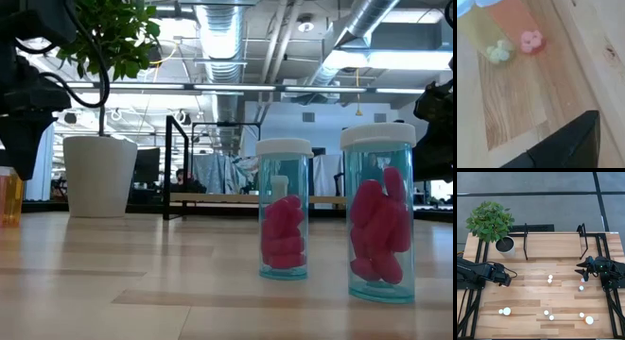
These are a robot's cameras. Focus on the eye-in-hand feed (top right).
Prompt: Let me know the depth of the spot at (570, 141). Measure in millimeters. No need to be exact. Digits only.
Response: 83

Prompt: What's the z-distance of the spot at (619, 73) from the camera? Measure in millimeters. No need to be exact. Digits only.
Response: 226

Prompt: distance camera the spot at (513, 147)
Measure in millimeters. No need to be exact. Digits only.
Response: 235

Prompt: How far is the spot at (545, 21) from me, looking through this camera? Measure in millimeters. No need to be exact. Digits only.
Response: 301

Prompt: Quick one: depth of the spot at (523, 22)? Measure in millimeters. No need to be exact. Digits only.
Response: 256

Prompt: From where this photo was taken, how far away is the spot at (509, 61)? Measure in millimeters. No need to be exact. Digits only.
Response: 292

Prompt: What is the distance between the camera and the spot at (522, 83)? Measure in millimeters. No need to be exact. Digits only.
Response: 268

Prompt: Length of the straight line joining the spot at (523, 22) and the spot at (522, 83)? Measure in millimeters. No need to be exact. Digits only.
Response: 46

